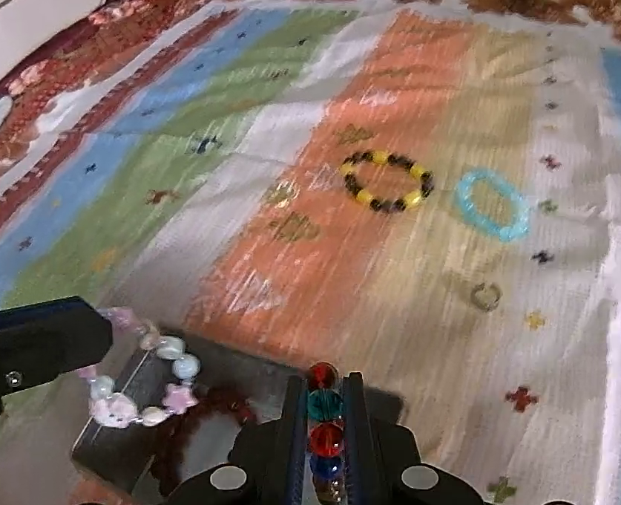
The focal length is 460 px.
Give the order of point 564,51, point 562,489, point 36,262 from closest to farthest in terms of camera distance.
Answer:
point 562,489, point 36,262, point 564,51

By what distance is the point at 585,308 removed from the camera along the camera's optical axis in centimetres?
27.1

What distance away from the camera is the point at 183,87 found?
22.37 inches

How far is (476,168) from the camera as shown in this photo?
0.378 metres

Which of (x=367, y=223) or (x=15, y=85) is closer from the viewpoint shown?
(x=367, y=223)

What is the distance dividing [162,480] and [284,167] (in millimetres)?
287

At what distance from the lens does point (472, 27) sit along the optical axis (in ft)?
1.913

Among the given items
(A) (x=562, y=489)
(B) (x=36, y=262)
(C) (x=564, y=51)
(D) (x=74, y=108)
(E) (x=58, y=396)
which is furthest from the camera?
(D) (x=74, y=108)

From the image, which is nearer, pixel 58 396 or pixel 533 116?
pixel 58 396

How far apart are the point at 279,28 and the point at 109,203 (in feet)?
1.352

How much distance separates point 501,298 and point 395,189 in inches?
5.31

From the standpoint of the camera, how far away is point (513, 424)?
22.9 cm

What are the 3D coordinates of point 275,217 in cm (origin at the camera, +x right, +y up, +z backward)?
(-2.9, 2.9, -37.4)

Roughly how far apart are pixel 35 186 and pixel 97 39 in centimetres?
46.7

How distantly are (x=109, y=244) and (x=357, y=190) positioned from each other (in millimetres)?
222

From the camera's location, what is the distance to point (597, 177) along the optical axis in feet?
1.145

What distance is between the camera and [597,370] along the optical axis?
0.238m

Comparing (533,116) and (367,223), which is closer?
(367,223)

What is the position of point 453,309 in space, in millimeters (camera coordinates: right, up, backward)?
(95, -37, -292)

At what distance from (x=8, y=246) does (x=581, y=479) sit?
52.9cm

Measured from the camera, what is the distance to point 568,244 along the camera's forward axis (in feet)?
1.010

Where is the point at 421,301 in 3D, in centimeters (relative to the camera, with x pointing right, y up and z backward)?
(7.4, -3.3, -30.0)

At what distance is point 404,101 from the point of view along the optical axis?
0.468 m
